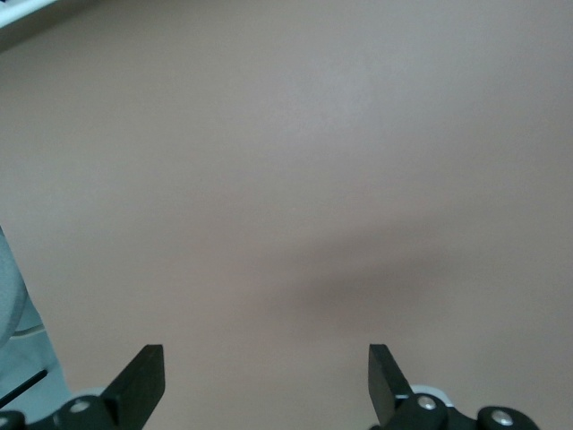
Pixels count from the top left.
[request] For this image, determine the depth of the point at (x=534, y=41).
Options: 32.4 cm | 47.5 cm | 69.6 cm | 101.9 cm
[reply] 47.5 cm
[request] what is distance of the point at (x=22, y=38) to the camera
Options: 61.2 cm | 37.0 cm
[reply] 61.2 cm
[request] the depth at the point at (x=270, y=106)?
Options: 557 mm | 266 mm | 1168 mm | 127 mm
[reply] 557 mm
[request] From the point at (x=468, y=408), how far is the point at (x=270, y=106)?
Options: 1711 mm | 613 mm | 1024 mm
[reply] 613 mm
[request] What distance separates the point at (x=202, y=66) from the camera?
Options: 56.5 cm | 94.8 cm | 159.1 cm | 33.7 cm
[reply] 56.5 cm
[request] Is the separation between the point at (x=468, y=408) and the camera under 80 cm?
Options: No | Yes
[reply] Yes
